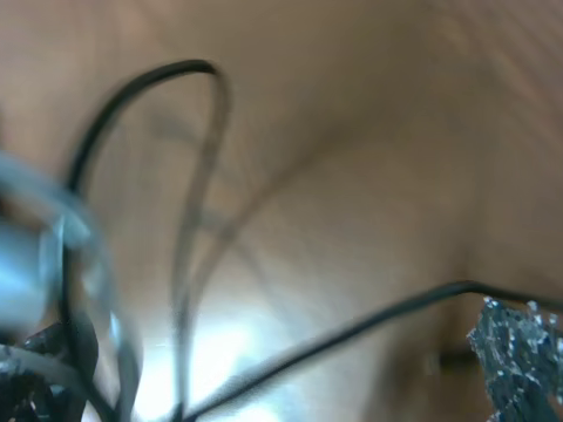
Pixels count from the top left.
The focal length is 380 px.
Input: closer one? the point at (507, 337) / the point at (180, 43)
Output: the point at (507, 337)
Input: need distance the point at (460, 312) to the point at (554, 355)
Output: approximately 13.8 centimeters
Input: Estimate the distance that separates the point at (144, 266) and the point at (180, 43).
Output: approximately 19.2 centimeters
